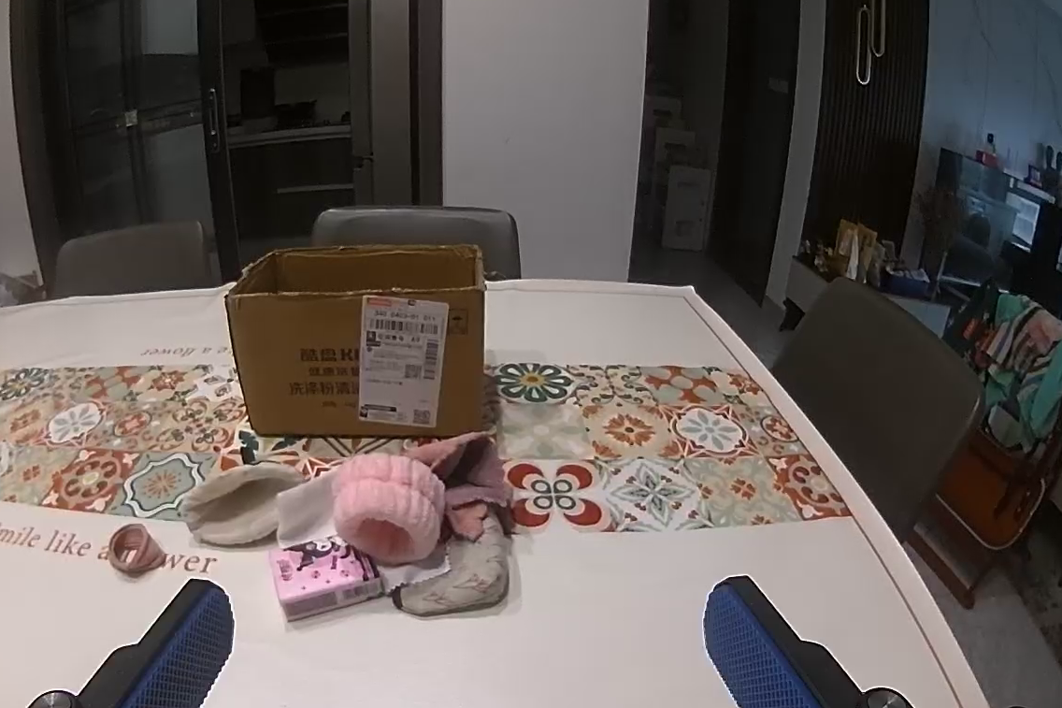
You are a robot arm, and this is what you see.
Is the arm more likely to bump nearby things while moving the cardboard box at 352,340 than while moving the pink tissue pack? yes
Would it be a mistake to say the pink tissue pack is bigger than the cardboard box at 352,340? yes
If the pink tissue pack were pushed directly toward the centre of the photo, which way would it move in the image, left or right? right
If the pink tissue pack were slid sideways to the nearer side edge of the photo, which edge would it reach, left or right? left
